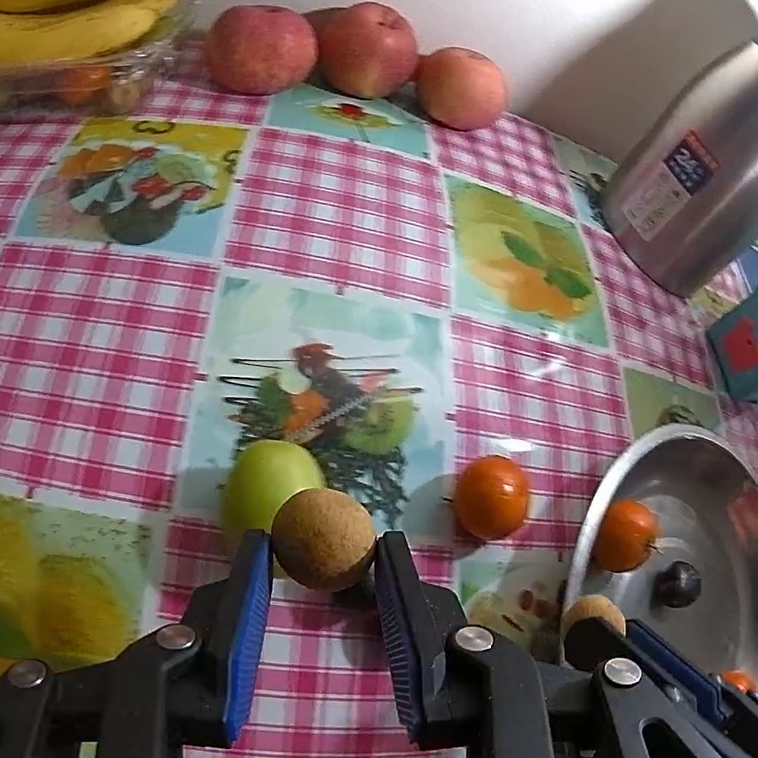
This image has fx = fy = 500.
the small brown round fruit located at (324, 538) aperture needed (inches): 1.0
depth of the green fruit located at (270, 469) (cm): 17.1
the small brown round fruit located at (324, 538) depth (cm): 11.5
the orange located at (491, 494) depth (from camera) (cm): 19.1
